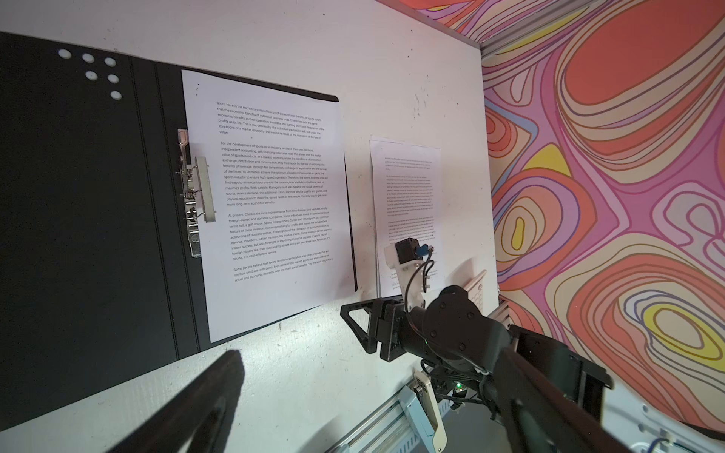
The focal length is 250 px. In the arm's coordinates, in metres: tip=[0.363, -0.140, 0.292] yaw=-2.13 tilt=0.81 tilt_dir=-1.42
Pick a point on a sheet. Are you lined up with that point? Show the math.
Sheet: at (265, 136)
Where the gripper would land if it went straight down: (221, 273)
Offset right in the image ~ 0.050 m
Offset up in the image ~ 0.168 m
Image right, in the arm's axes = (cos(yaw), sin(yaw)) = (cos(-2.13), sin(-2.13)) = (-0.531, -0.848)
Image up, in the arm's axes = (-sin(yaw), cos(yaw)) = (0.848, -0.531)
Move = offset right * image right + offset up * image up = 0.050 * (-0.531, -0.848) + 0.168 * (0.848, -0.531) = (0.116, -0.132) m
Goal = tip + move = (0.363, -0.140) + (0.116, -0.132) = (0.479, -0.272) m
Length of the move = sqrt(0.116**2 + (-0.132)**2) = 0.176 m
Lined up (within 0.02 m)? 0.176 >= 0.02, so no
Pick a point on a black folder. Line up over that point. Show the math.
Black folder: at (104, 302)
Where the gripper would land if it went straight down: (221, 273)
Offset right in the image ~ -0.102 m
Offset up in the image ~ -0.016 m
Image right, in the arm's axes = (cos(yaw), sin(yaw)) = (cos(-2.13), sin(-2.13)) = (-0.531, -0.848)
Image up, in the arm's axes = (-sin(yaw), cos(yaw)) = (0.848, -0.531)
Move = offset right * image right + offset up * image up = -0.102 * (-0.531, -0.848) + (-0.016) * (0.848, -0.531) = (0.041, 0.095) m
Goal = tip + move = (0.363, -0.140) + (0.041, 0.095) = (0.404, -0.045) m
Length of the move = sqrt(0.041**2 + 0.095**2) = 0.103 m
Lined up to begin with (within 0.02 m)? 0.103 >= 0.02, so no
